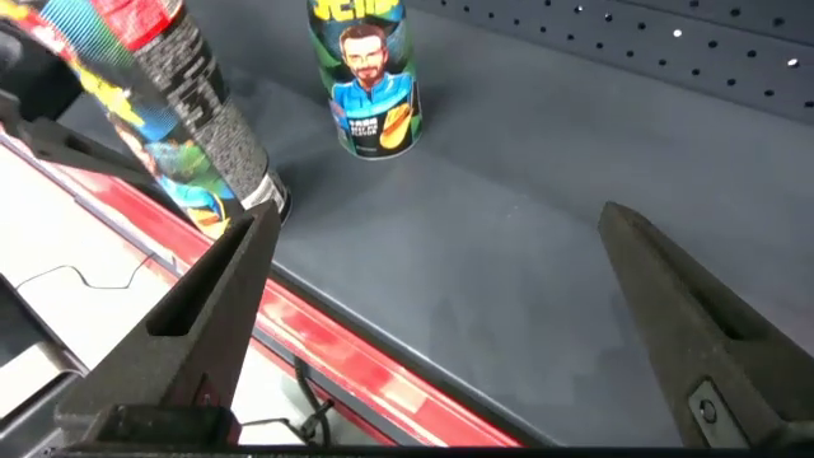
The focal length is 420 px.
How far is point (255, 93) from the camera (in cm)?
34.8
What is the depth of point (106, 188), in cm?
32.4
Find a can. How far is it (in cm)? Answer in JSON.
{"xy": [360, 36], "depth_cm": 23.2}
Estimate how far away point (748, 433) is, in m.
0.064
